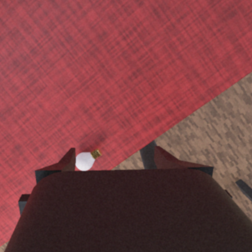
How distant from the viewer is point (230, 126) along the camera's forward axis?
1370mm

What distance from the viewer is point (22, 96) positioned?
1.136 feet

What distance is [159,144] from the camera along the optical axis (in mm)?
1380

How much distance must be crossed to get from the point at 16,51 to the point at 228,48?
1.044ft

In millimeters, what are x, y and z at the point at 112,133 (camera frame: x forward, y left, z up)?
(368, 23, -12)

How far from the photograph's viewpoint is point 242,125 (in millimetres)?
1372

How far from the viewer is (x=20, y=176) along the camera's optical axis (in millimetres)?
382

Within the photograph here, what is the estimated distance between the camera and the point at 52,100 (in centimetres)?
35.0

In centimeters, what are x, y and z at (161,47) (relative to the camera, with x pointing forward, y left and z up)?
(33.8, -5.2, 11.7)

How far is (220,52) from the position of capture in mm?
344

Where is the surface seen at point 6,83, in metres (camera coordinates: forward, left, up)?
(0.340, 0.194, 0.068)

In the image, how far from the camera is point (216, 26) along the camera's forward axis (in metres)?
0.34

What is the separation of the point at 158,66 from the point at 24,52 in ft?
0.68

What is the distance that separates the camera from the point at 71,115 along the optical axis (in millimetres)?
358
